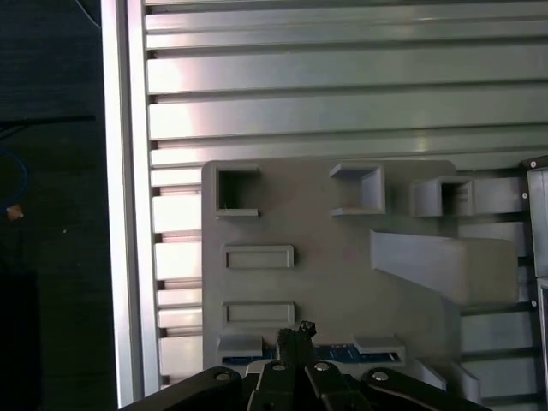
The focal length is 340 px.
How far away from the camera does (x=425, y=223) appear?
287 millimetres

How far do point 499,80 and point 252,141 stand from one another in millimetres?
228

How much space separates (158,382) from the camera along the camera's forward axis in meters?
0.282

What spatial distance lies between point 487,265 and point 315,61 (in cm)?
22.2

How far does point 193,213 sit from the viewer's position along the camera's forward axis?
0.288 meters

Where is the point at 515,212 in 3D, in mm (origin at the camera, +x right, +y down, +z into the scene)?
(215, 2, 298)

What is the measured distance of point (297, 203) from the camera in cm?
28.4

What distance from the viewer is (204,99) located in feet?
0.959

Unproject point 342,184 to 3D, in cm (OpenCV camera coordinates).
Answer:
(5.9, -2.1, 28.5)

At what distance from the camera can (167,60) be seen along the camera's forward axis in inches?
11.50

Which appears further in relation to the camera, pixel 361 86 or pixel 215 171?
pixel 361 86

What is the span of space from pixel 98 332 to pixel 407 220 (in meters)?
1.109

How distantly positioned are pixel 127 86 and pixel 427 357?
34.7cm

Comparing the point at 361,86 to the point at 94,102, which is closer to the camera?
the point at 361,86

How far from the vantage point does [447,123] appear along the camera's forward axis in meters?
0.297

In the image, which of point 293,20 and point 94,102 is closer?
point 293,20

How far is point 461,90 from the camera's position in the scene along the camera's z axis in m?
0.298
